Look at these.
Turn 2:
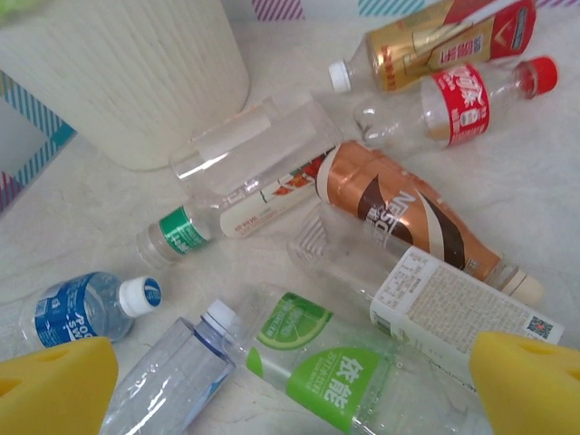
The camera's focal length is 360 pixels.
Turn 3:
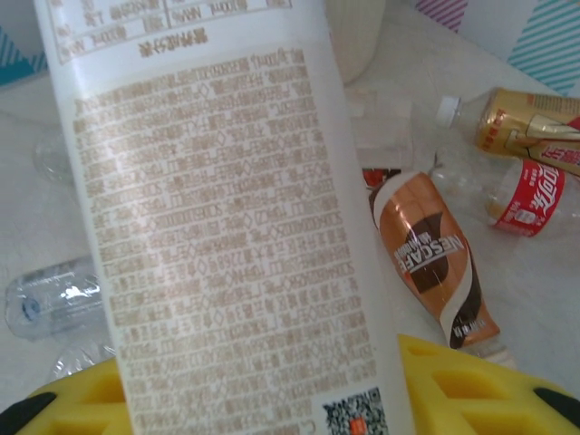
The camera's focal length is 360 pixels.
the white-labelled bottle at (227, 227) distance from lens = 5 centimetres.
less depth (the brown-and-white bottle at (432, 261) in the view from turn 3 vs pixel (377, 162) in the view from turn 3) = The brown-and-white bottle at (432, 261) in the view from turn 3.
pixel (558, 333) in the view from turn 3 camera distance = 28 centimetres.
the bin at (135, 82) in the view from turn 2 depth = 33 centimetres.
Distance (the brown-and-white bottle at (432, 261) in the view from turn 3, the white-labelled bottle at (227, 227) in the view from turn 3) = 24 centimetres.
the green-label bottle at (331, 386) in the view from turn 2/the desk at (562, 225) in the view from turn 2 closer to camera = The green-label bottle.
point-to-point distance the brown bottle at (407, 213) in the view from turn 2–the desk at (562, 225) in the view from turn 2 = 12 centimetres.
